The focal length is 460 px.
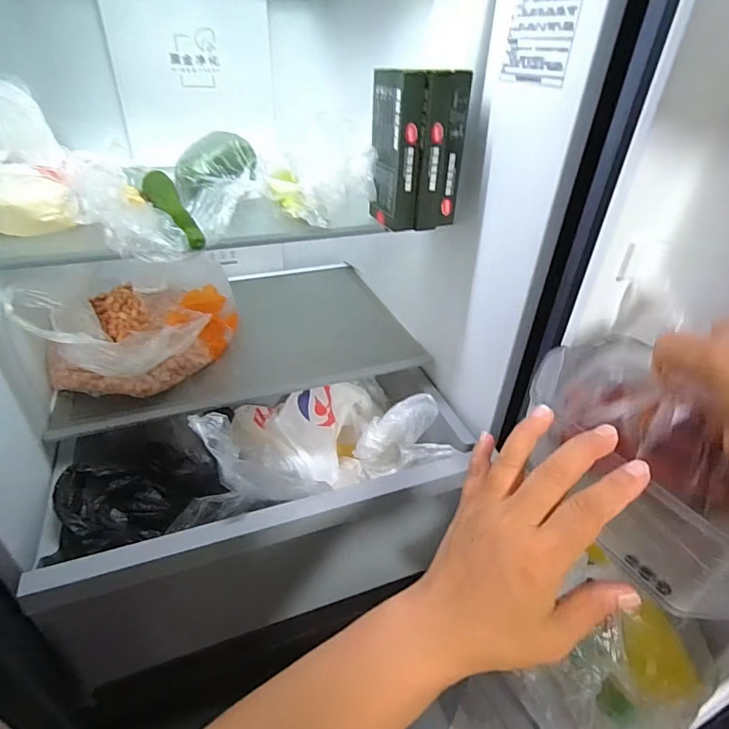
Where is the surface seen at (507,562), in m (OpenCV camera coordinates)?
(0.077, 0.107, 0.250)

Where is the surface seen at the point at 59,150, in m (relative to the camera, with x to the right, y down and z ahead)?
(-0.351, -0.246, 0.517)

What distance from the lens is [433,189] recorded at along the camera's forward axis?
47.4 cm

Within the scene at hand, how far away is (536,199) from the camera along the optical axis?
0.431 metres

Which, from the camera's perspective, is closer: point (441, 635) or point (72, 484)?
point (441, 635)

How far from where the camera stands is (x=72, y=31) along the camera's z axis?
66.8 centimetres

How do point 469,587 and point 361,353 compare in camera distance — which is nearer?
point 469,587

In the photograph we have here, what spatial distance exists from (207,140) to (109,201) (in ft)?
0.543

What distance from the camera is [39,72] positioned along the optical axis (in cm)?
61.2

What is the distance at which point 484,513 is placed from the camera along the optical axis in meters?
0.276

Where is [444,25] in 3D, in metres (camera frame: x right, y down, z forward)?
(0.094, -0.400, 0.532)

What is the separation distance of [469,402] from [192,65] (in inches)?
25.11

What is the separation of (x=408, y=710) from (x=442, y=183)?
447 mm

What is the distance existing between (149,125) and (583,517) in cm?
78.2

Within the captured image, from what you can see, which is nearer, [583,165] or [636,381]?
[636,381]

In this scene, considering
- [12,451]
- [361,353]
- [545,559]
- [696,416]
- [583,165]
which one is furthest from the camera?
[361,353]

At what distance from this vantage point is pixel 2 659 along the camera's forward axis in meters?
0.464

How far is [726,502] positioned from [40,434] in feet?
2.042

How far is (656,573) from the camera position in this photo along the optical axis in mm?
295

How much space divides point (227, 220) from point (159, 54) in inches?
14.99

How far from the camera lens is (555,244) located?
444mm

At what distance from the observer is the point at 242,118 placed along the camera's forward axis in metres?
0.737

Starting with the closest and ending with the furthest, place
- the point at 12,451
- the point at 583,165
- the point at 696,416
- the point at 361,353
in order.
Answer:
the point at 696,416 < the point at 583,165 < the point at 12,451 < the point at 361,353
